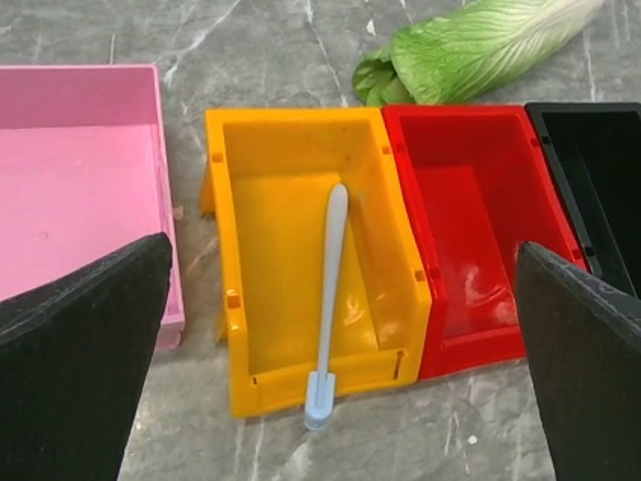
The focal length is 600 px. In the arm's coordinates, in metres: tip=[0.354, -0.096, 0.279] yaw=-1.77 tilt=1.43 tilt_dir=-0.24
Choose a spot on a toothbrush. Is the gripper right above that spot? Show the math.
Toothbrush: at (322, 384)
Spot straight below the gripper: (226, 410)
Error right in the picture ≈ 0.049 m
Error up in the picture ≈ 0.014 m
Picture right, in the arm's axes = (cos(yaw), sin(yaw)) = (cos(-1.77), sin(-1.77)) = (-0.198, -0.980)
Picture up, in the arm's axes = (-sin(yaw), cos(yaw)) = (0.980, -0.198)
Move = error right × picture right + error up × picture up = 0.049 × (-0.198, -0.980) + 0.014 × (0.980, -0.198) = (0.004, -0.051) m
Goal = tip + move = (0.354, -0.096) + (0.004, -0.051) = (0.358, -0.147) m
Distance to move = √(0.004² + (-0.051)²) = 0.051 m
Lined up (within 0.02 m)? 0.051 ≥ 0.02, so no
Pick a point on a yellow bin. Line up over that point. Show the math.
Yellow bin: at (278, 160)
Spot straight below the gripper: (226, 410)
Error right in the picture ≈ 0.013 m
Error up in the picture ≈ 0.171 m
Picture right, in the arm's axes = (cos(yaw), sin(yaw)) = (cos(-1.77), sin(-1.77)) = (-0.198, -0.980)
Picture up, in the arm's axes = (-sin(yaw), cos(yaw)) = (0.980, -0.198)
Move = error right × picture right + error up × picture up = 0.013 × (-0.198, -0.980) + 0.171 × (0.980, -0.198) = (0.165, -0.047) m
Goal = tip + move = (0.354, -0.096) + (0.165, -0.047) = (0.519, -0.143) m
Distance to move = √(0.165² + (-0.047)²) = 0.172 m
Lined up before moving (within 0.02 m)? 0.172 ≥ 0.02, so no
